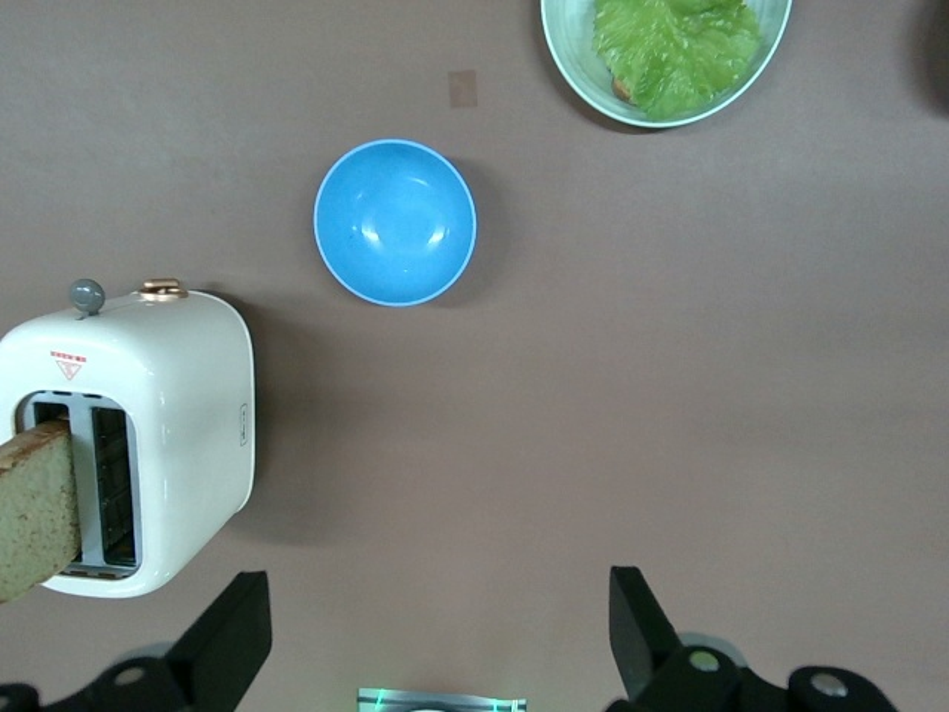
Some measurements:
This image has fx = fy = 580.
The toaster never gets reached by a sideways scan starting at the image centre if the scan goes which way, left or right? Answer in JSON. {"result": "right"}
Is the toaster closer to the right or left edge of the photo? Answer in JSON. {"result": "left"}
